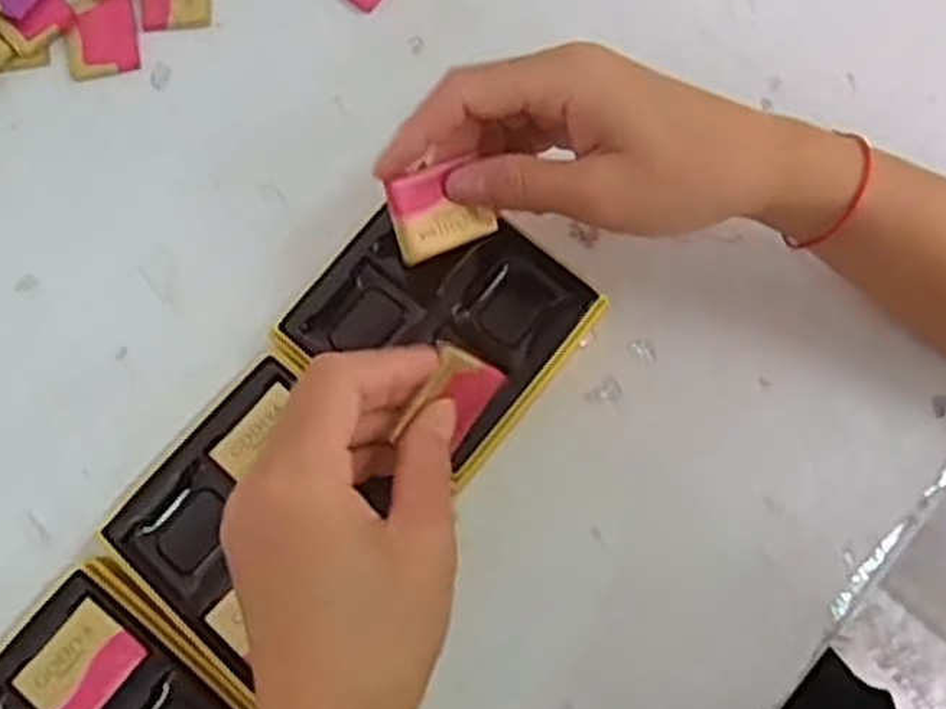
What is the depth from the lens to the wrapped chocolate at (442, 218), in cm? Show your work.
Edge pixels: (400, 255), (496, 216)
Actual span across the view ≈ 3.9 cm
Span in the image = sqrt((496 - 400)^2 + (255 - 216)^2) = 104 px
Focal length ≈ 990 px
Distance = focal length * actual span / span in the image = 990 * 3.9 / 104 = 37.1 cm
